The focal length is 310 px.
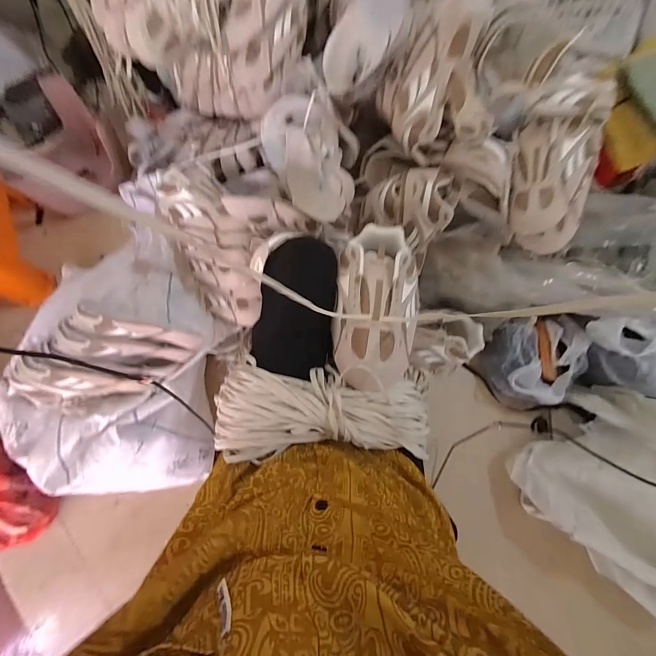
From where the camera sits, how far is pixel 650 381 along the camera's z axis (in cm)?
66.7

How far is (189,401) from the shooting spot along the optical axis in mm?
687

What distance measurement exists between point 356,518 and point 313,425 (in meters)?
0.120

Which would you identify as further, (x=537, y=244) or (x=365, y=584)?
(x=537, y=244)

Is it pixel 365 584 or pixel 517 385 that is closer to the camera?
pixel 365 584

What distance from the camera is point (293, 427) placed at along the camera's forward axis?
0.389 metres

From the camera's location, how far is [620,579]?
675mm

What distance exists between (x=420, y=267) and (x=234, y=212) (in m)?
0.456

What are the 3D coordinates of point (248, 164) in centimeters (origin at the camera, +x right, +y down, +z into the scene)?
(-20.7, -42.8, 80.6)

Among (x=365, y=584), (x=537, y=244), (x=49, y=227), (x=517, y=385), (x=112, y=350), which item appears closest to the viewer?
(x=365, y=584)

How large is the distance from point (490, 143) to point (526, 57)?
10.44 inches

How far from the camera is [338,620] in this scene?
19.4 centimetres

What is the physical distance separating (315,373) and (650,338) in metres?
0.741

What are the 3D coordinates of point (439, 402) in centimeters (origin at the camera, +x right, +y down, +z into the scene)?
(29.0, 19.5, 79.0)

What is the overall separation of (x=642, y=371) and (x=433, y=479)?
514mm

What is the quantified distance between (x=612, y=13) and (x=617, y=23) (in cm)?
6.0

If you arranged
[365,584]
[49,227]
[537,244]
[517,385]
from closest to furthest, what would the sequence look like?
[365,584] < [537,244] < [517,385] < [49,227]

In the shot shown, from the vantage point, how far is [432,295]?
80.9 centimetres

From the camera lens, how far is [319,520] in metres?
0.299

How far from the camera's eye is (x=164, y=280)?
2.481 feet

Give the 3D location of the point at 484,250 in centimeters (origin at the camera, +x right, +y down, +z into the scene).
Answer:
(36.6, -18.0, 71.5)

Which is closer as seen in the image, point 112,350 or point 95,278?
point 112,350

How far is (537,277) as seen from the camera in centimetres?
71.3
